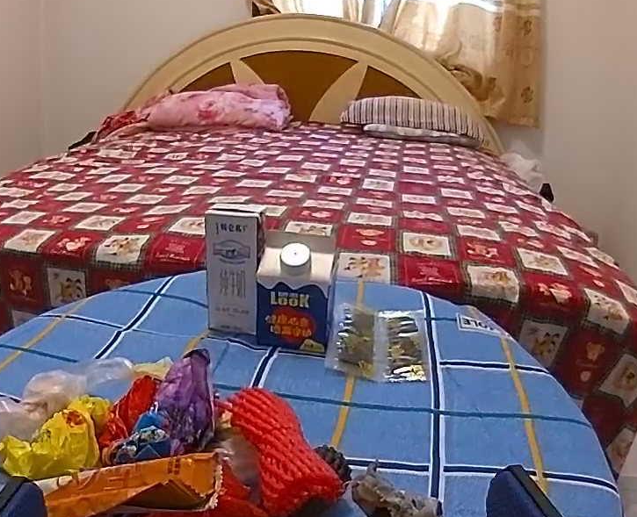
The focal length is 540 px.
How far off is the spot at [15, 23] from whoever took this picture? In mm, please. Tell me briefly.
In camera coordinates, the spot at [15, 23] has a depth of 2406 mm.
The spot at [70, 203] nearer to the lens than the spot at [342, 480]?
no
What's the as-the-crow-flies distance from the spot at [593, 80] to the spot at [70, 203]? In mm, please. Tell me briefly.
Measured in 3D, the distance from the spot at [593, 80] to the spot at [70, 203] is 2458 mm.
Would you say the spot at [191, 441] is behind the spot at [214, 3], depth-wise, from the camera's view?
no
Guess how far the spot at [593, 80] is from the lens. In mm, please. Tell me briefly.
Measured from the camera, the spot at [593, 80] is 2389 mm away.
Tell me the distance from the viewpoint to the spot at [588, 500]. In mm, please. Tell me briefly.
The depth of the spot at [588, 500] is 323 mm.
